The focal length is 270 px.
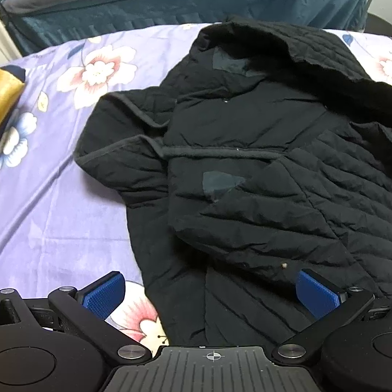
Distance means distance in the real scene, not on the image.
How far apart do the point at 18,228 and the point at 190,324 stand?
0.280m

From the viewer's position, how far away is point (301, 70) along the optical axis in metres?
0.287

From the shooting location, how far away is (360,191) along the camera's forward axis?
229mm

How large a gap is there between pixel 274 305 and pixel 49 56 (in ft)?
2.052

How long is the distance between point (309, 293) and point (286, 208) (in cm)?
9.3

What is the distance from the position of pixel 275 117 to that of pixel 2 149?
0.448 metres

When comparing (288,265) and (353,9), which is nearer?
(288,265)

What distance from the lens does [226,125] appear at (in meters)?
0.283

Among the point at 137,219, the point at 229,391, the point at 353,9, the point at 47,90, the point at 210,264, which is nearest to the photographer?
the point at 229,391

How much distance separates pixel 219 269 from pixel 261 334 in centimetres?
7.3

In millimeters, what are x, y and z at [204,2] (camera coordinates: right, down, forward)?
(16, -545, 625)

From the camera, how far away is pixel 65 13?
26.57 inches

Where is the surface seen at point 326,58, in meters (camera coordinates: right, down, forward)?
(0.156, -0.170, 0.275)

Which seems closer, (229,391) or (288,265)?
(229,391)

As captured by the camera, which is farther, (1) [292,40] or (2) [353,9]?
(2) [353,9]

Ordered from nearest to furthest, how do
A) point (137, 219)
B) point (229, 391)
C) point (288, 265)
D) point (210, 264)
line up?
point (229, 391) → point (288, 265) → point (210, 264) → point (137, 219)

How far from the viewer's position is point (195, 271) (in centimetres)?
27.2

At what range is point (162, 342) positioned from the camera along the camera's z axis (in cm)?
27.1

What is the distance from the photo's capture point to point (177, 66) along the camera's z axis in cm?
40.2

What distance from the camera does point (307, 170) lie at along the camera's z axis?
20.6cm

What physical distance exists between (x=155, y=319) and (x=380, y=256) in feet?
0.799

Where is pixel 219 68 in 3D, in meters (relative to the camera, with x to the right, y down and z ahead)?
(0.028, -0.159, 0.311)

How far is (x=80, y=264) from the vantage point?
0.311 m
